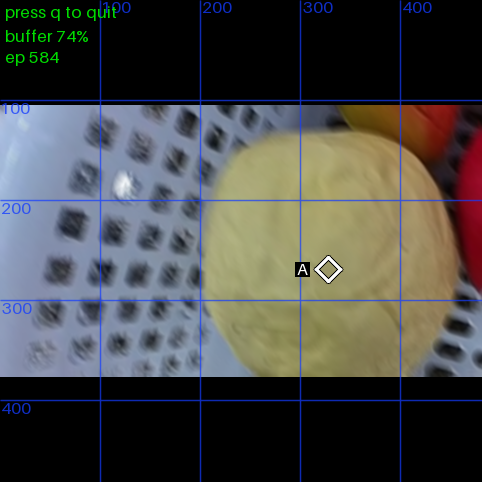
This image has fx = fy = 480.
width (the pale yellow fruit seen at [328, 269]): 67 millimeters
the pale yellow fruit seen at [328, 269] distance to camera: 103 millimeters
